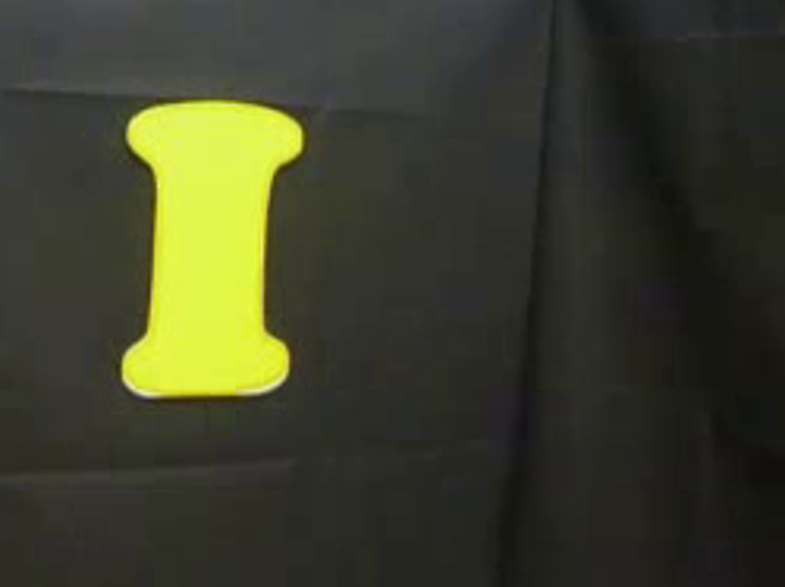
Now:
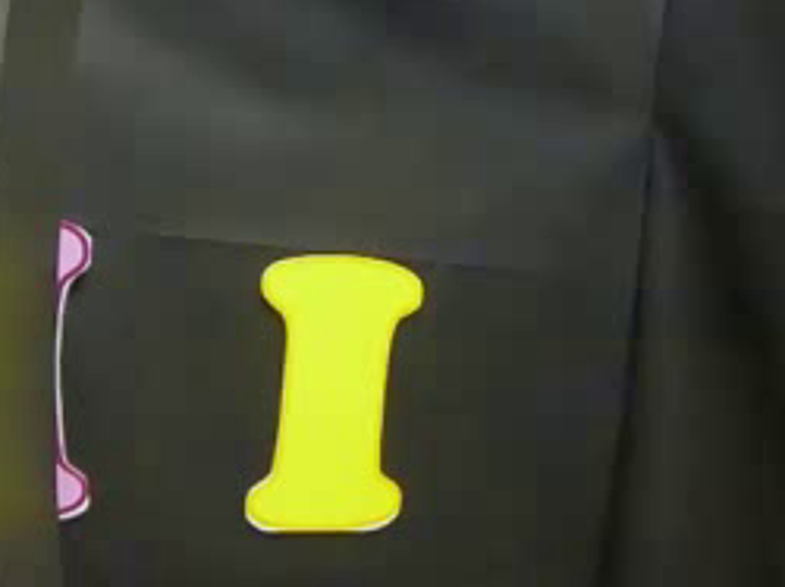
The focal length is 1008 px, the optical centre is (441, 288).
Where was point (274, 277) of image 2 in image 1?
[141, 127]
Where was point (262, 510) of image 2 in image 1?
[139, 373]
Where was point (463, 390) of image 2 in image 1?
[352, 242]
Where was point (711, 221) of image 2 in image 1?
[616, 66]
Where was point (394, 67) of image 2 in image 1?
out of view
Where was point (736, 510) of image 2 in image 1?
[647, 374]
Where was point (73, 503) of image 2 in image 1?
out of view
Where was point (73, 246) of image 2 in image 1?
out of view
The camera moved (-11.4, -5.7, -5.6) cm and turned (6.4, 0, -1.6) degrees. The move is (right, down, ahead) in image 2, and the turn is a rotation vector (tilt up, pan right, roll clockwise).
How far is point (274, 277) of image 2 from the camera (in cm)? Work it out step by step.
Same point in image 1: (141, 127)
Lens distortion: too large to triangulate
Depth ≈ 99.0 cm
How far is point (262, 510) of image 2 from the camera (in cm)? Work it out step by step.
Same point in image 1: (139, 373)
Lens distortion: too large to triangulate
Depth ≈ 99.6 cm
